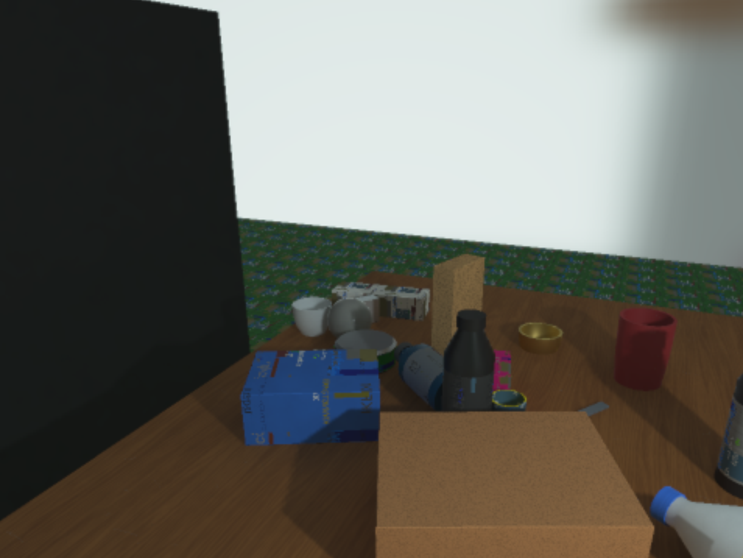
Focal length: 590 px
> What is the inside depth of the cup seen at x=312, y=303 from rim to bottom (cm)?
4.1
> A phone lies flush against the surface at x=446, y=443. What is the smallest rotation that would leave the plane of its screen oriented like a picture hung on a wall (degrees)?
90
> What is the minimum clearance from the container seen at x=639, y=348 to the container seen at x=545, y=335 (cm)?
8.6
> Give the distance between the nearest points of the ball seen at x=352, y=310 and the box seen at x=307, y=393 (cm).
13.4
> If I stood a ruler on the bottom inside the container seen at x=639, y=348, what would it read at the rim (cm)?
8.7
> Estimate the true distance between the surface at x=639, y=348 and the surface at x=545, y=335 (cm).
18.0
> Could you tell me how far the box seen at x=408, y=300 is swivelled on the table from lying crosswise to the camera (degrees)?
17
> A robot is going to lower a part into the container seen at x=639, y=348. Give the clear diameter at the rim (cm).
6.0
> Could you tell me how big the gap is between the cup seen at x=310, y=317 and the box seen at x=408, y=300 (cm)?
5.9
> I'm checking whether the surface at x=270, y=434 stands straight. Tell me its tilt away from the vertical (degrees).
0
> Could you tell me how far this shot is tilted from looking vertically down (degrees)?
72
